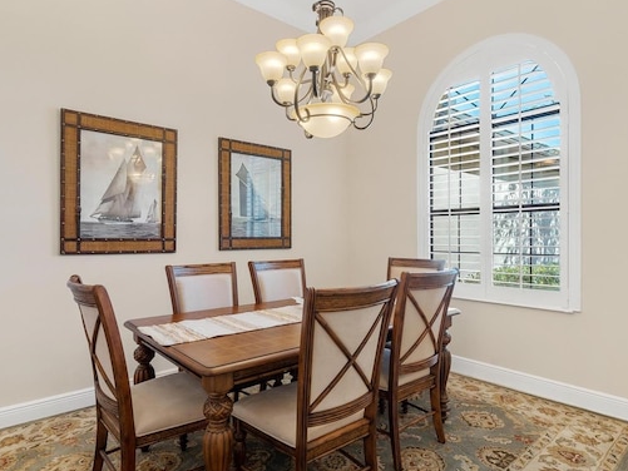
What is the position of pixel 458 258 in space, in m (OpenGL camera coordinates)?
(1.31, -0.21, -3.57)

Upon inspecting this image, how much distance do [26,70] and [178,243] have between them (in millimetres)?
1550

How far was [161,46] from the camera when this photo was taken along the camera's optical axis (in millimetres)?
3161

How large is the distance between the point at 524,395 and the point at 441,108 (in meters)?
2.54

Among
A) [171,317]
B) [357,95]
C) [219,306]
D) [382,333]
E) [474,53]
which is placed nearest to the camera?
[382,333]

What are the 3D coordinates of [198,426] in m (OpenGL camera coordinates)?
(-0.51, -0.85, -1.70)

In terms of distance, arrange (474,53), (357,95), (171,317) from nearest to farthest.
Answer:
(171,317) < (474,53) < (357,95)

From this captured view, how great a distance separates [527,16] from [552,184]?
1335 millimetres

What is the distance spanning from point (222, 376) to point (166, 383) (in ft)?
1.94

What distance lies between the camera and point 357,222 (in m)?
4.46

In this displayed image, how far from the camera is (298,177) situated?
4135 millimetres

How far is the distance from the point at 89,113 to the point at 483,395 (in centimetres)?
360

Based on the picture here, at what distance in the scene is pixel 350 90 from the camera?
239cm

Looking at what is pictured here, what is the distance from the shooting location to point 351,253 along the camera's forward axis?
14.9 ft

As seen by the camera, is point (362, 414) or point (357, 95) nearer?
point (362, 414)

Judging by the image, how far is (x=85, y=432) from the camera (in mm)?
2366

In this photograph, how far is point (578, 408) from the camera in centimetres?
277

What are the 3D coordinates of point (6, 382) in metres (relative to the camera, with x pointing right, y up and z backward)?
(-1.99, -0.96, -2.47)

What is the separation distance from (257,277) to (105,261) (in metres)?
1.14

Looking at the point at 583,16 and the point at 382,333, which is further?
the point at 583,16

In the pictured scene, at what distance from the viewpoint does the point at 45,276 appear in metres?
2.61

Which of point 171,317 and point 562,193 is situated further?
point 562,193

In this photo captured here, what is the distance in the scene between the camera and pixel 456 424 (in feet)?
8.26
